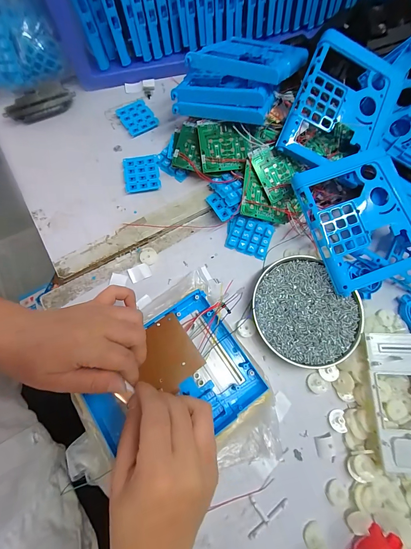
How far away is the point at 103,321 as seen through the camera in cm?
23.9

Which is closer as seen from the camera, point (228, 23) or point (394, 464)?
point (394, 464)

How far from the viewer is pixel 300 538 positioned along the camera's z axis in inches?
11.09

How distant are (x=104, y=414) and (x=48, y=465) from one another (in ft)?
0.29

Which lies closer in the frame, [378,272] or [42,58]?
[378,272]

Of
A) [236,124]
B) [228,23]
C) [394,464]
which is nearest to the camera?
[394,464]

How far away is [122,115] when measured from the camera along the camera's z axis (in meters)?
0.41

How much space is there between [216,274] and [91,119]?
0.33m

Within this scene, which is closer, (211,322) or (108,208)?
(211,322)

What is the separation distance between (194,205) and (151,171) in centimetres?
8.2

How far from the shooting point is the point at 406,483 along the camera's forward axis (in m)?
0.30

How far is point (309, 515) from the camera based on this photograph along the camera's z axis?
0.29 meters

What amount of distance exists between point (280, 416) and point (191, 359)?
0.13m

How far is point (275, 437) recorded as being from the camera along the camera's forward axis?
0.29m

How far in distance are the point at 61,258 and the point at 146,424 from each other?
0.24m

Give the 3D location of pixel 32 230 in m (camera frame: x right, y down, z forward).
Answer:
(-0.727, -0.189, 1.063)

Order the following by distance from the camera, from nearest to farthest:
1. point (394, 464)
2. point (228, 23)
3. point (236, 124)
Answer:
point (394, 464) → point (236, 124) → point (228, 23)

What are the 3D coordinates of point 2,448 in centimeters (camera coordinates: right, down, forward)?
(-18.4, 15.7, 23.5)

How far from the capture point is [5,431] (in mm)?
244

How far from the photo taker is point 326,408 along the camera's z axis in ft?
1.05

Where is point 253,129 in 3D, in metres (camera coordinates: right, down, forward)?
(0.067, -0.204, 0.357)

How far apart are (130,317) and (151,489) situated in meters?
0.14

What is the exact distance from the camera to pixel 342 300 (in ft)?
1.10
